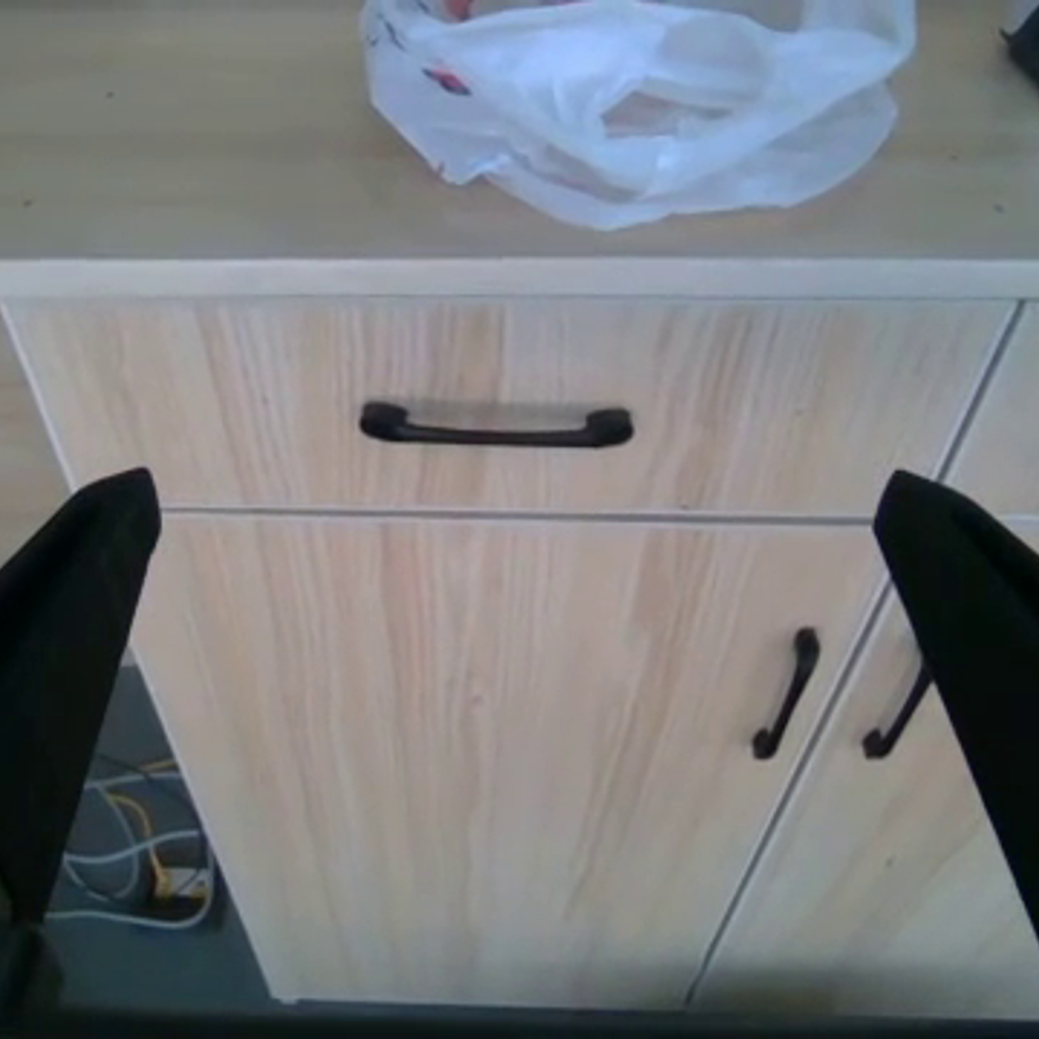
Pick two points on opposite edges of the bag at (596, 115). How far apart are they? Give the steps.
True span ≈ 21.9 cm
Edges: (385, 115), (893, 115)
Apparent span = 893 - 385 = 508 px
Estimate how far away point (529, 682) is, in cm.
59.4
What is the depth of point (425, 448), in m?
0.456
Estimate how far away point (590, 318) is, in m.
0.402
